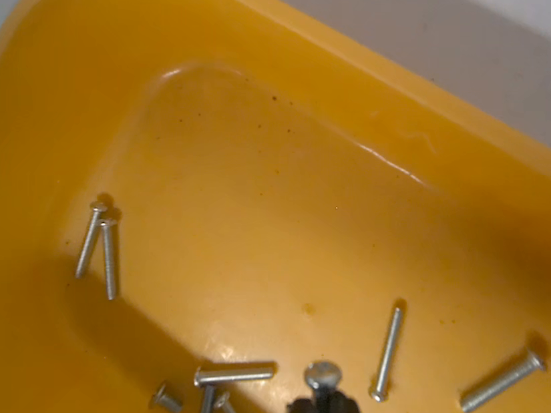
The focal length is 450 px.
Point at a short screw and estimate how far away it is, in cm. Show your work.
Position in the image: (517, 371)
Opposite edges: (459, 404), (540, 358)
Size in the image = √((540 - 459)² + (404 - 358)²) = 93 px
True size ≈ 3.3 cm
Depth = focal length · true size / size in the image = 450 · 3.3 / 93 = 16.0 cm
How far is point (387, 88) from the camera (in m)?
0.123
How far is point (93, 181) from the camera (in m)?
0.203
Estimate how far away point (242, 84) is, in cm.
19.3
